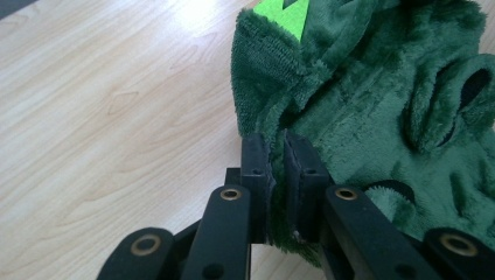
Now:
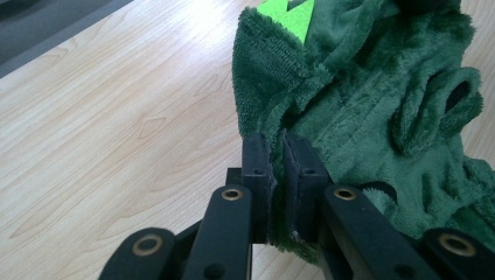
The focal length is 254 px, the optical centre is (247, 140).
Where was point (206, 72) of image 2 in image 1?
[184, 43]
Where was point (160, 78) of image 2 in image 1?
[133, 49]
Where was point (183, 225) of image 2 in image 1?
[156, 209]
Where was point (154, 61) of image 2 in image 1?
[127, 30]
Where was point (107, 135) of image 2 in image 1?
[72, 111]
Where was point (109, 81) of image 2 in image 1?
[75, 51]
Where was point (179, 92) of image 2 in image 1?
[154, 64]
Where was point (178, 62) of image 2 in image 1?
[153, 32]
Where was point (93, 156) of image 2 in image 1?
[55, 134]
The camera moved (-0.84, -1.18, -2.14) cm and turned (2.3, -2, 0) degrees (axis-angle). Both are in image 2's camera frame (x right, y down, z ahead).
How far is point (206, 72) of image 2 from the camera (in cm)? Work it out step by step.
In image 1: (184, 43)
Lens distortion: small
Corrected for the turn = (184, 43) rotated by (-2.3, 2, 0) degrees = (194, 55)
Disparity in y = 55 - 72 = -17 px
Pixels from centre = 55 - 140 = -85 px
Depth = (focal length × move down - pixels from centre × move ahead) / disparity = (254 × (-1.18) - (-85) × (-2.14)) / (-17) = (-299.72 - 181.9) / (-17) = -481.62 / (-17) = 28.3 cm
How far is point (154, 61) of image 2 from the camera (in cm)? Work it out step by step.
In image 1: (127, 30)
Lens distortion: small
Corrected for the turn = (127, 30) rotated by (-2.3, 2, 0) degrees = (140, 43)
Disparity in y = 43 - 61 = -18 px
Pixels from centre = 43 - 140 = -97 px
Depth = (focal length × move down - pixels from centre × move ahead) / disparity = (254 × (-1.18) - (-97) × (-2.14)) / (-18) = (-299.72 - 207.58) / (-18) = -507.3 / (-18) = 28.2 cm
